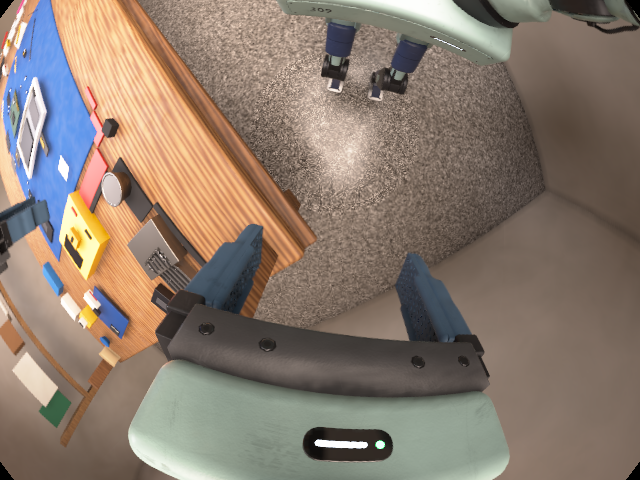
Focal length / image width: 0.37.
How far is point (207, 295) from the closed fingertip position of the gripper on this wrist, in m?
0.089

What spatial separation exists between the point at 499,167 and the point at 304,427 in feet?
5.095

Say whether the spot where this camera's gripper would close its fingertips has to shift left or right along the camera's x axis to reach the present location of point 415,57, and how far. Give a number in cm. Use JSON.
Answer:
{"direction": "right", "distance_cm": 23.3}

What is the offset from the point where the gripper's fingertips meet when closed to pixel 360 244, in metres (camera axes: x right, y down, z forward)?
(0.225, 0.014, 1.186)

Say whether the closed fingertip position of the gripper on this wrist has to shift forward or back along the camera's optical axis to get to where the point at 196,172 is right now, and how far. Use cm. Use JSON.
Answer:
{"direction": "forward", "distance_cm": 30.8}

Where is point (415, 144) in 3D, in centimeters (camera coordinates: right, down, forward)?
(49.1, -49.1, 107.0)

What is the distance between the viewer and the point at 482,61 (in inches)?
9.77

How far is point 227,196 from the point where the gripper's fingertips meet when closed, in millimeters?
408

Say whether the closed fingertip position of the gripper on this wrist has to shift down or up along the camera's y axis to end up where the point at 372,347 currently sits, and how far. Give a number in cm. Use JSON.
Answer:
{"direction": "down", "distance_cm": 1.9}

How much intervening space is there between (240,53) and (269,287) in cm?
142.8

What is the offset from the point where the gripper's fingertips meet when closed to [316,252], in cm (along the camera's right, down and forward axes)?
(-2.9, 6.2, 122.6)

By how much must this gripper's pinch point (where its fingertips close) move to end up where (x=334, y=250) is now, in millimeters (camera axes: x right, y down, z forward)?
(76, 50, 1213)

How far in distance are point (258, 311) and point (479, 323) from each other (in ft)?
4.659

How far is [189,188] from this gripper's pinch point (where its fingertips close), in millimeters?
470

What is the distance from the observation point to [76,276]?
680 millimetres

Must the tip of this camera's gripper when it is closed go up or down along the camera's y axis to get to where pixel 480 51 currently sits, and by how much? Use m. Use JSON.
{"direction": "up", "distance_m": 0.305}

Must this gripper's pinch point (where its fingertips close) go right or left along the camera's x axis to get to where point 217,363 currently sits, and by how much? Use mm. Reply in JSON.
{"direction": "left", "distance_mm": 34}

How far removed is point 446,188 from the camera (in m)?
1.155

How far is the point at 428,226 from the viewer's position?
4.140ft

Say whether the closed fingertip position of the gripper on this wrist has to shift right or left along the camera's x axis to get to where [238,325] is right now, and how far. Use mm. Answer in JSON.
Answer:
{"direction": "left", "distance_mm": 32}
